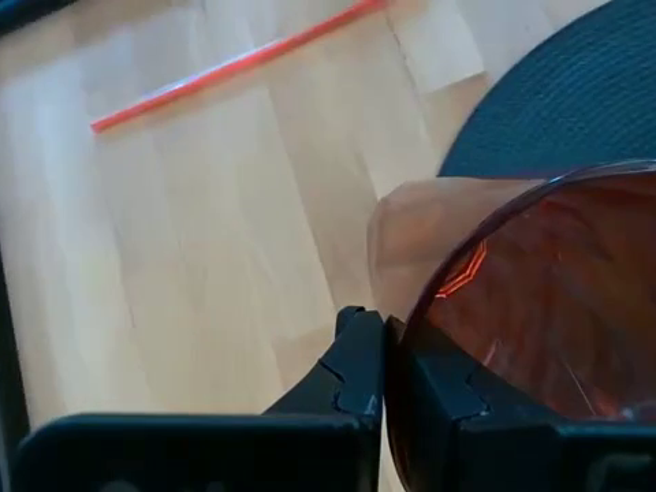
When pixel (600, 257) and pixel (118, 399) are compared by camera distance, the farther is pixel (118, 399).
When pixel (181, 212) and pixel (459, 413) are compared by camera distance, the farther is pixel (181, 212).
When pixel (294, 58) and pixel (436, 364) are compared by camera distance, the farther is pixel (294, 58).
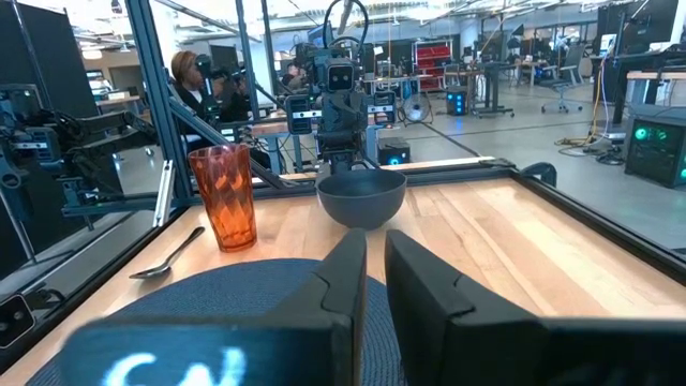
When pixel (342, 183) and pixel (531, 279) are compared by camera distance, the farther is pixel (342, 183).
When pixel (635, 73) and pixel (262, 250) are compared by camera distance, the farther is pixel (635, 73).
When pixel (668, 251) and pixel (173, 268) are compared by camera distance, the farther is pixel (173, 268).
